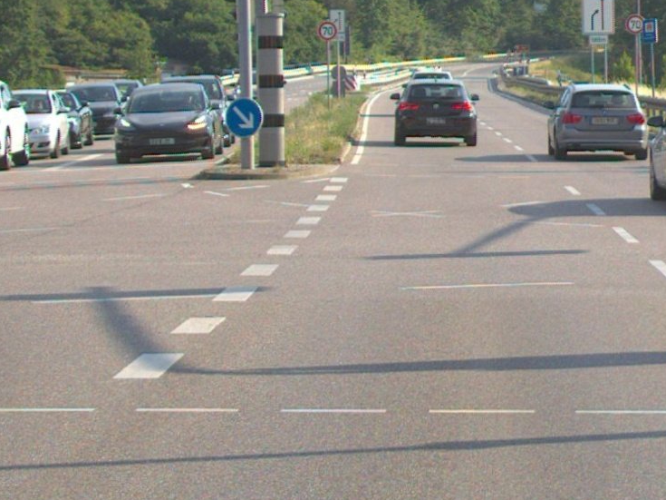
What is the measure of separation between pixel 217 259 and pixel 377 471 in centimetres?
1444

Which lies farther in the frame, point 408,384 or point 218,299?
point 218,299

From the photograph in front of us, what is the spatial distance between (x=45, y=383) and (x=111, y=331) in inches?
134

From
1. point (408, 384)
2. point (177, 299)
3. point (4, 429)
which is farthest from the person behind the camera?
point (177, 299)

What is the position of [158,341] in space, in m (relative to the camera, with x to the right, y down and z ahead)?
(-1.05, 0.55, 18.85)

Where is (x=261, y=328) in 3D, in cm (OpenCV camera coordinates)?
(-45, 49, 1964)

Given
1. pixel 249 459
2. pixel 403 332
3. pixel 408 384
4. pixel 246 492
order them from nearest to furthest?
pixel 246 492, pixel 249 459, pixel 408 384, pixel 403 332

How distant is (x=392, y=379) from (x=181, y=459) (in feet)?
11.9

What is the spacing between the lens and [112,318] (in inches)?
803

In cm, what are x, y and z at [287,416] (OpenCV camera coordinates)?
(-21, 78, 1473)

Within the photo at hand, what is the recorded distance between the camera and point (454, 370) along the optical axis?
16950mm

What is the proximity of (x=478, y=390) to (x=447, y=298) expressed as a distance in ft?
21.4

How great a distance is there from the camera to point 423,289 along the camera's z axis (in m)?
23.5

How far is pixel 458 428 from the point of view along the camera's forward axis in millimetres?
14350

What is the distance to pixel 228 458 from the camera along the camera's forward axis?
517 inches

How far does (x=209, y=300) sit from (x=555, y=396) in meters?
6.92

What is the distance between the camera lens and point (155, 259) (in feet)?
88.1

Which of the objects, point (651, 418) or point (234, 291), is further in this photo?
point (234, 291)

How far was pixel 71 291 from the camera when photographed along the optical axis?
23.3m

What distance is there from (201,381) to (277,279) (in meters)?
8.33

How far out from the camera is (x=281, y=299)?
2234cm

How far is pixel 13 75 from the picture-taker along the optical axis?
58.5m

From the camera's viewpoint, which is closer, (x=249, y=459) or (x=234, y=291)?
(x=249, y=459)
